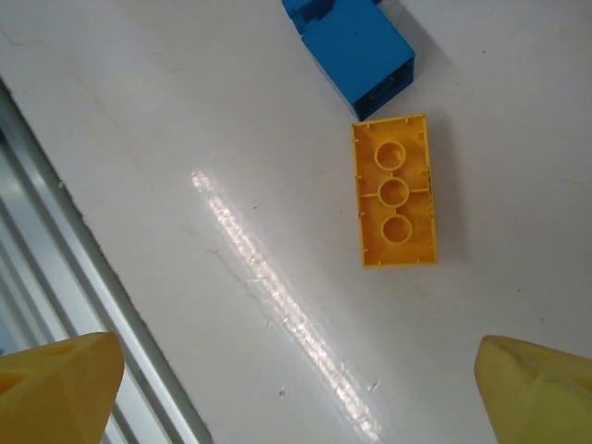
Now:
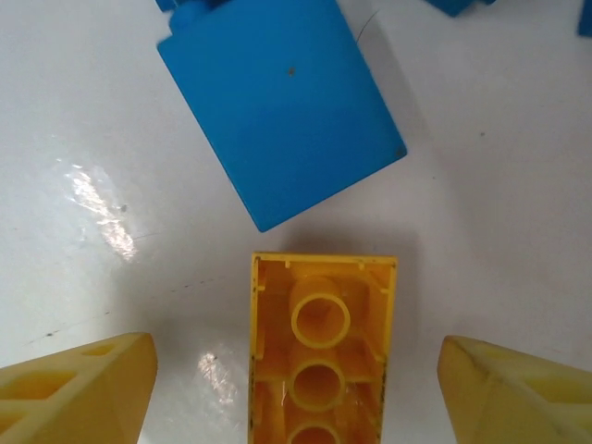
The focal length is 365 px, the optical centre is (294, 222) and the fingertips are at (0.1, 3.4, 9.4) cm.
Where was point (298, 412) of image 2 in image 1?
[385, 209]
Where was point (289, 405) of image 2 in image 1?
[379, 205]
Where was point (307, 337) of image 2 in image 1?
[384, 165]
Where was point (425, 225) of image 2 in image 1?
[453, 110]
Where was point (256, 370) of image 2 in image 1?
[359, 186]
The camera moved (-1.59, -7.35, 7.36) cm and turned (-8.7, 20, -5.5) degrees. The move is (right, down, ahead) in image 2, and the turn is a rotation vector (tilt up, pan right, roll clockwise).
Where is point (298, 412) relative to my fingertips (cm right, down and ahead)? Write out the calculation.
Same point in image 1: (385, 209)
Lens distortion: small
With the camera's turn undone = (385, 209) rotated by (8.7, -20, 5.5) degrees = (259, 156)
Disparity in y = 156 - 412 = -256 px
Pixels from centre = 156 - 222 = -66 px
Depth = (focal length * move down - pixels from centre * move ahead) / disparity = (365 * (-7.35) - (-66) * 7.36) / (-256) = (-2682.75 - (-485.76)) / (-256) = -2196.99 / (-256) = 8.6 cm
Right of the camera = (x - centre x) * depth / focal length = (298 - 294) * 8.6 / 365 = 0.1 cm
Down from the camera = (y - centre y) * depth / focal length = (412 - 222) * 8.6 / 365 = 4.5 cm
Offset = (right, down, depth) - fingertips = (0.1, 4.5, 8.6) - (0.1, 3.4, 9.4) = (0.0, 1.1, -0.8) cm
Between the fingers? yes
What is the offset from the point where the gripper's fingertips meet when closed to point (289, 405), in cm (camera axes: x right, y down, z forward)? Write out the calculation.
Same point in image 1: (379, 205)
Lens distortion: small
With the camera's turn undone = (379, 205) rotated by (8.7, -20, 5.5) degrees = (254, 151)
Disparity in y = 151 - 405 = -254 px
Pixels from centre = 151 - 222 = -71 px
Depth = (focal length * move down - pixels from centre * move ahead) / disparity = (365 * (-7.35) - (-71) * 7.36) / (-254) = (-2682.75 - (-522.56)) / (-254) = -2160.19 / (-254) = 8.5 cm
Right of the camera = (x - centre x) * depth / focal length = (289 - 294) * 8.5 / 365 = -0.1 cm
Down from the camera = (y - centre y) * depth / focal length = (405 - 222) * 8.5 / 365 = 4.3 cm
Offset = (right, down, depth) - fingertips = (-0.1, 4.3, 8.5) - (0.1, 3.4, 9.4) = (-0.2, 0.9, -0.9) cm
Between the fingers? yes
